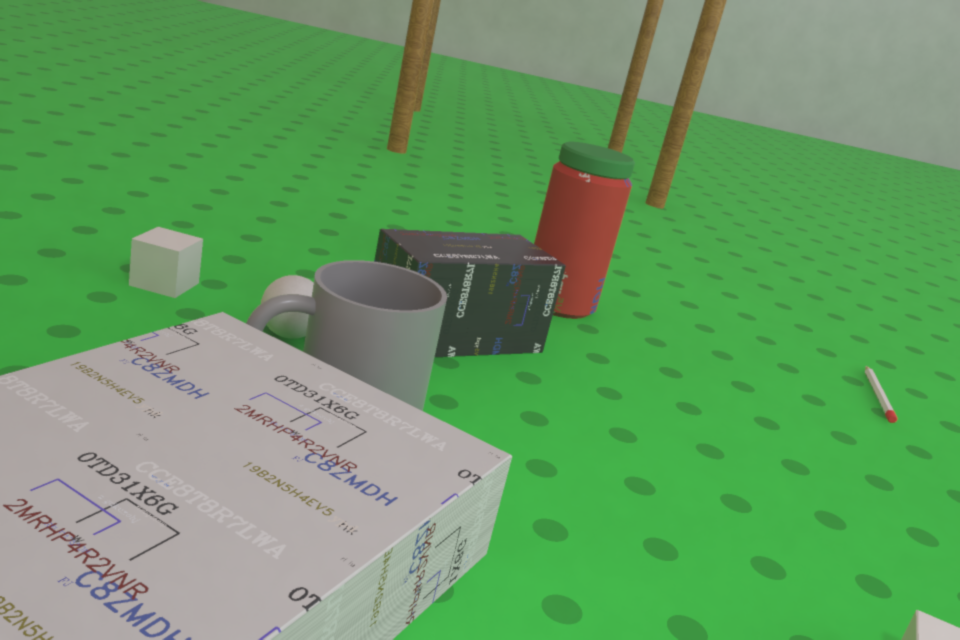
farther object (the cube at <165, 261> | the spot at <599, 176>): the spot at <599, 176>
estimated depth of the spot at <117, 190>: 80 centimetres
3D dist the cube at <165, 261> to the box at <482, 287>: 22 centimetres
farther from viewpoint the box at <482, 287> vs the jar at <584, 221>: the jar
